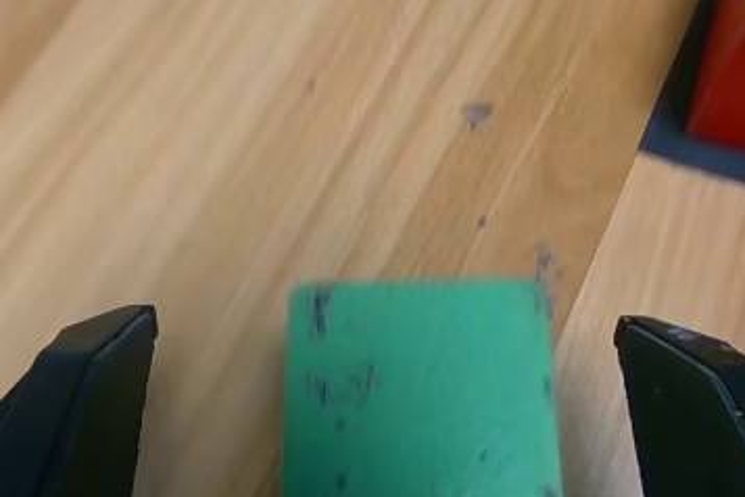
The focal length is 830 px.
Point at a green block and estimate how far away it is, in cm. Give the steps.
Pixel: (422, 410)
Endpoints: (284, 412), (555, 407)
Apparent size = √((555 - 284)² + (412 - 407)²) = 271 px
True size ≈ 3.9 cm
Distance from the camera = focal length × true size / apparent size = 830 × 3.9 / 271 = 11.9 cm
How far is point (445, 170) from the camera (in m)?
0.178
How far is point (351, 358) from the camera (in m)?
0.122
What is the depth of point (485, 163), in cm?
17.8
